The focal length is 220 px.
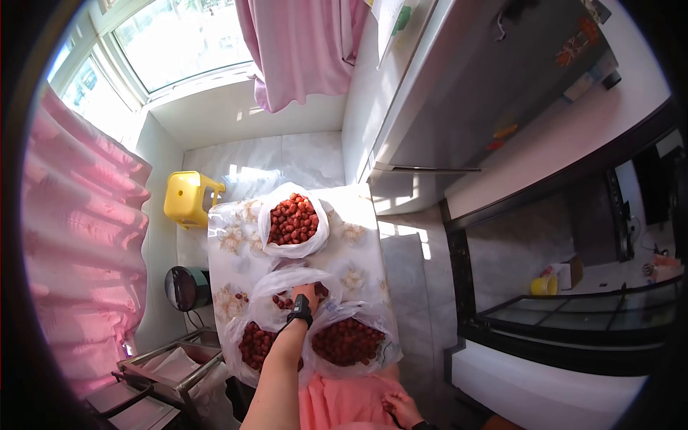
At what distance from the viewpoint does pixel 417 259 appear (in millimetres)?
1262

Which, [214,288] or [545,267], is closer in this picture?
[214,288]

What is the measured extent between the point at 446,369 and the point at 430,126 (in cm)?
155.3

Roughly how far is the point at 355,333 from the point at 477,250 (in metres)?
1.117

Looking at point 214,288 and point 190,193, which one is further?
point 190,193

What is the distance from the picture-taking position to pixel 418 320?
3.846 feet

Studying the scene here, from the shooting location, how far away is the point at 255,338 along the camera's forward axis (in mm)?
550

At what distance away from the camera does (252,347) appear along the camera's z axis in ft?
1.778

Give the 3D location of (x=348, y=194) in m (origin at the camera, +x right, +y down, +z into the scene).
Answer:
(-0.028, -0.057, 0.756)

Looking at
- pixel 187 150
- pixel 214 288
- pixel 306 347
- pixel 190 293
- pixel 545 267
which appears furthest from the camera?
pixel 545 267

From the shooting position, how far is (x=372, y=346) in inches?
23.85

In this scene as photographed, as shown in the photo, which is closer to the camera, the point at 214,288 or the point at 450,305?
the point at 214,288

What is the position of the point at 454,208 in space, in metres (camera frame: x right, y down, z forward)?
(0.588, -0.014, 1.217)

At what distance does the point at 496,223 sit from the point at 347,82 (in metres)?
1.381

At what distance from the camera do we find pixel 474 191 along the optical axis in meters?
1.022

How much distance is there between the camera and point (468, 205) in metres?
1.082

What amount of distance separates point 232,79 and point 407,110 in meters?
1.006

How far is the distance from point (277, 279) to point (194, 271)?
72.9 centimetres

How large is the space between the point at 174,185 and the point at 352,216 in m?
0.976

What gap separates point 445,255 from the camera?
1.285 metres

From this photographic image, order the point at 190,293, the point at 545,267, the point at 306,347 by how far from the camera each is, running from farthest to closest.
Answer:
1. the point at 545,267
2. the point at 190,293
3. the point at 306,347

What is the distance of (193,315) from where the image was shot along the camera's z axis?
959mm

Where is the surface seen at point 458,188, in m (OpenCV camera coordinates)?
(0.577, -0.126, 1.140)
